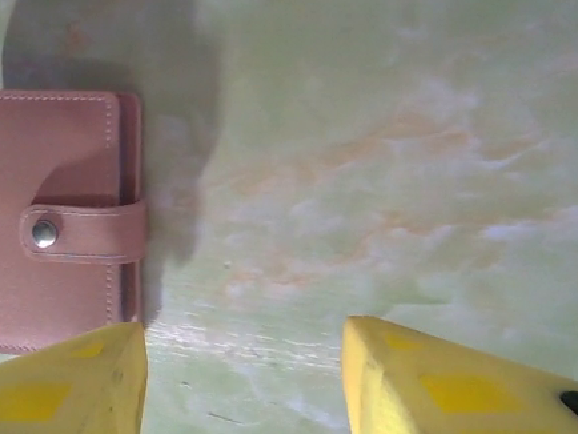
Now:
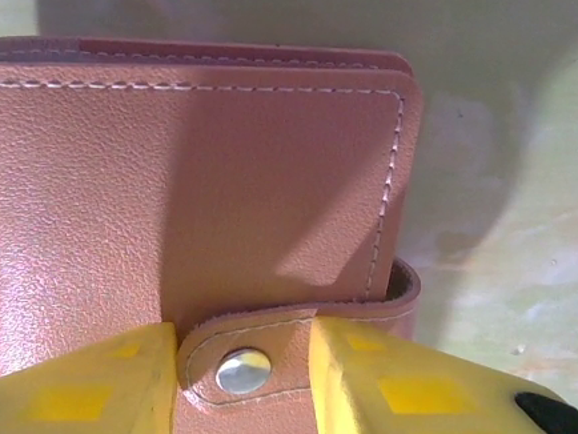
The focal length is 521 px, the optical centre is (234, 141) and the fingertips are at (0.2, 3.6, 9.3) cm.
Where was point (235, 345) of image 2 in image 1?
[39, 218]
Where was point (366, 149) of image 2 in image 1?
[95, 124]
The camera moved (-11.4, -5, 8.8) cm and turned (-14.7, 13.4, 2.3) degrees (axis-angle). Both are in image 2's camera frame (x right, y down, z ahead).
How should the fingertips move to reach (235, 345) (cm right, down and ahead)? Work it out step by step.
Same point in image 1: (39, 218)
Lens distortion: small
Without the rotation = (39, 218) rotated by (14.7, -13.4, -2.3) degrees = (-114, 96)
Parallax in x = -114 - 235 = -349 px
Pixels from centre = -114 - 234 = -348 px
Depth = (focal length * move right - pixels from centre * move ahead) / parallax = (521 * (-11.4) - (-348) * 8.8) / (-349) = (-5939.4 - (-3062.4)) / (-349) = -2877 / (-349) = 8.2 cm
Right of the camera = (x - centre x) * depth / focal length = (235 - 234) * 8.2 / 521 = 0.0 cm
Down from the camera = (y - centre y) * depth / focal length = (345 - 141) * 8.2 / 521 = 3.2 cm
Offset = (right, down, depth) - fingertips = (0.0, 3.2, 8.2) - (0.2, 3.6, 9.3) = (-0.2, -0.4, -1.1) cm
Would closing now pinch that exact spot? yes
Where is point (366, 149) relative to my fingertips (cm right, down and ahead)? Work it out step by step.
Same point in image 1: (95, 124)
Lens distortion: small
Without the rotation = (95, 124) rotated by (14.7, -13.4, -2.3) degrees = (-61, -14)
Parallax in x = -61 - 366 = -427 px
Pixels from centre = -61 - 234 = -295 px
Depth = (focal length * move right - pixels from centre * move ahead) / parallax = (521 * (-11.4) - (-295) * 8.8) / (-427) = (-5939.4 - (-2596)) / (-427) = -3343.4 / (-427) = 7.8 cm
Right of the camera = (x - centre x) * depth / focal length = (366 - 234) * 7.8 / 521 = 2.0 cm
Down from the camera = (y - centre y) * depth / focal length = (149 - 141) * 7.8 / 521 = 0.1 cm
Offset = (right, down, depth) - fingertips = (2.0, 0.1, 7.8) - (0.2, 3.6, 9.3) = (1.8, -3.5, -1.5) cm
Would closing now pinch that exact spot? no
